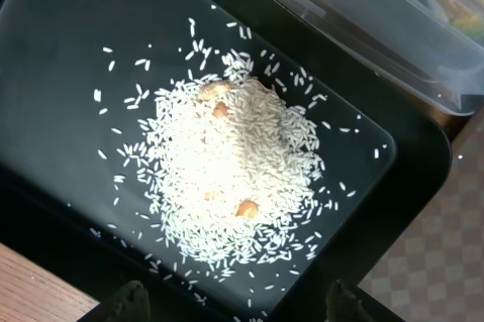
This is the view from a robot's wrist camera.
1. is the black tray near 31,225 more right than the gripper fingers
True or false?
false
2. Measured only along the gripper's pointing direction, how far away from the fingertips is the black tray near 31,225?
roughly 9.9 cm
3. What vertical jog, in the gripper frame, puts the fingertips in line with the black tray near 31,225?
down by 4.2 cm
